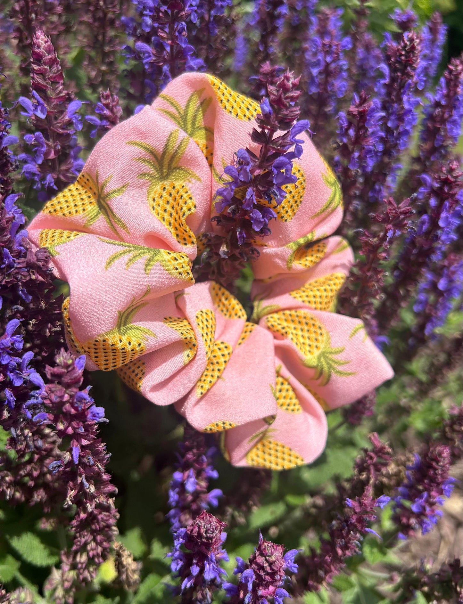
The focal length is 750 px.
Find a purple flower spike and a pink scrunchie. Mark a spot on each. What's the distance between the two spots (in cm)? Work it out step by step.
Purple flower spike: pixel (191, 481), depth ~ 25.6 cm
Pink scrunchie: pixel (204, 321), depth ~ 24.7 cm
Offset in the image plane ~ 5.5 cm
Depth offset = 25.6 - 24.7 = 0.9 cm
Total distance = sqrt(offset in the image plane**2 + depth offset**2) = sqrt(5.5**2 + 0.9**2) = 5.6 cm
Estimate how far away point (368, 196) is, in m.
0.298
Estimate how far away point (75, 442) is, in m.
0.211
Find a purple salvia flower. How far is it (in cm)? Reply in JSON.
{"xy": [80, 469], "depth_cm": 21.8}
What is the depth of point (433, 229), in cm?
27.7
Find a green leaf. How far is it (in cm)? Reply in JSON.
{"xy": [33, 550], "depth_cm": 26.7}
